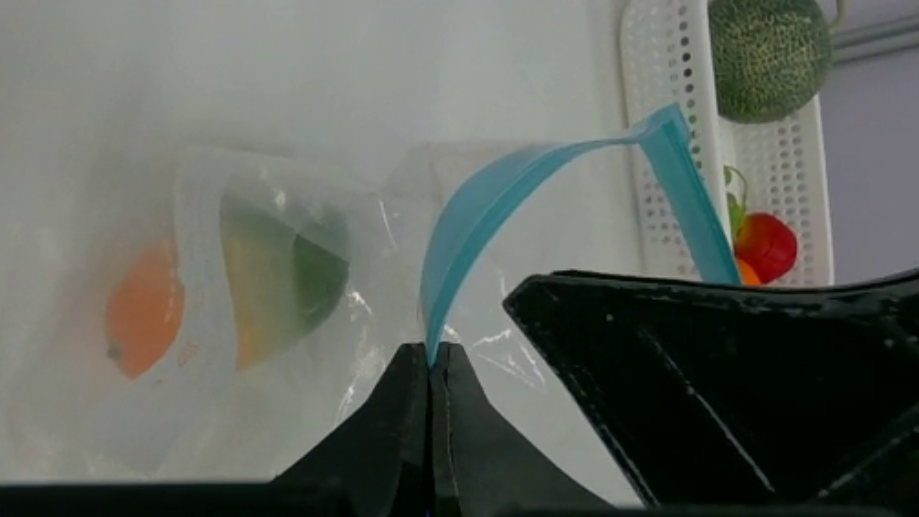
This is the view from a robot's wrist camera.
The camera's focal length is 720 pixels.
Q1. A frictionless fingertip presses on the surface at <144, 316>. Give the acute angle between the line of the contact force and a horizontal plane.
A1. 78°.

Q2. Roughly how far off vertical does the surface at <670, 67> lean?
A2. 16°.

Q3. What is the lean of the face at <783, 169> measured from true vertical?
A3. 10°.

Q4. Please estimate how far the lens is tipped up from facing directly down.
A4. 47°.

